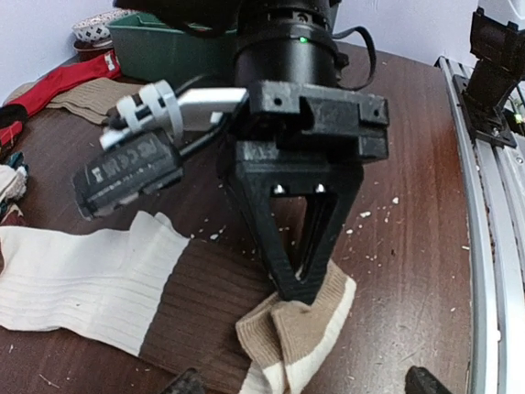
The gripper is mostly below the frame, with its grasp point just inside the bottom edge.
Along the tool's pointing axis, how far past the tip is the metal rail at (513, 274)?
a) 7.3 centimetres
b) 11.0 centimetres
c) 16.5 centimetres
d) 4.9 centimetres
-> b
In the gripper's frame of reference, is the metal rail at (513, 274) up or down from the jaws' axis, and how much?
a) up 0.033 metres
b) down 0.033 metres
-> b
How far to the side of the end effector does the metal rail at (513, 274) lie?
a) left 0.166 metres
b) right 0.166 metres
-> b
